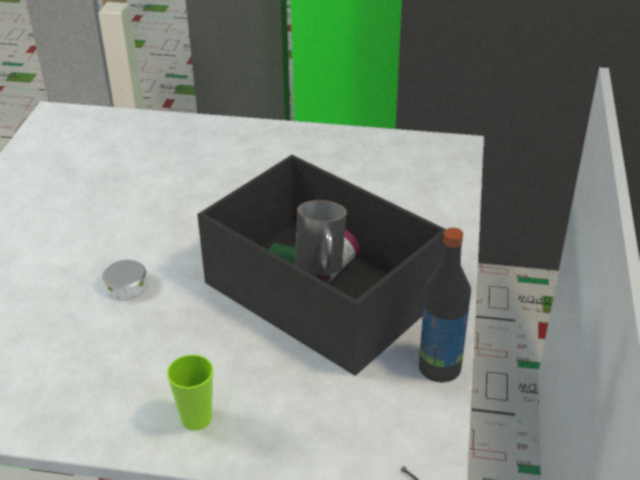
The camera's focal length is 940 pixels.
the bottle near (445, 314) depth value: 5 feet.
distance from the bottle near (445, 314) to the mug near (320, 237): 1 foot.
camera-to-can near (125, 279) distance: 6 feet.
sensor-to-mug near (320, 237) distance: 5 feet.
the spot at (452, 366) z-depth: 5 feet.
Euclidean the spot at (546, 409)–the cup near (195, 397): 4 feet.
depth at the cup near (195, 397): 5 feet.
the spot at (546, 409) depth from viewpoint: 8 feet.
